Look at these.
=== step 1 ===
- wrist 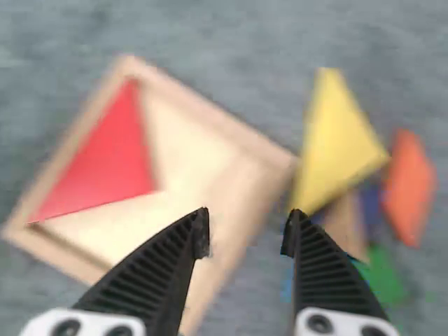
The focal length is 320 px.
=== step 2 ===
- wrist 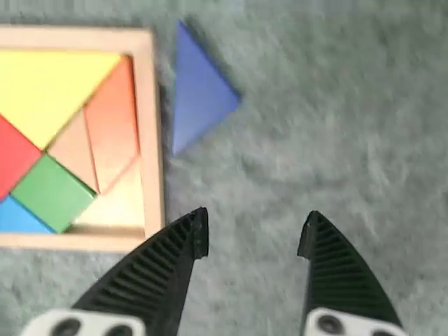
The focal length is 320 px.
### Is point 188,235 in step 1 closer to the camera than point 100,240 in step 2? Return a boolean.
true

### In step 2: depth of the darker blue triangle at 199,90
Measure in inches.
6.3 inches

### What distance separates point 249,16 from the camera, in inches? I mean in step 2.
6.3 inches

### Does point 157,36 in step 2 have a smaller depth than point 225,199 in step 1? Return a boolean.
true

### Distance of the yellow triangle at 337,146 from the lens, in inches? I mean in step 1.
7.5 inches

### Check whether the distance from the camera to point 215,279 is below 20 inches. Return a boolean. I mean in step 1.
true

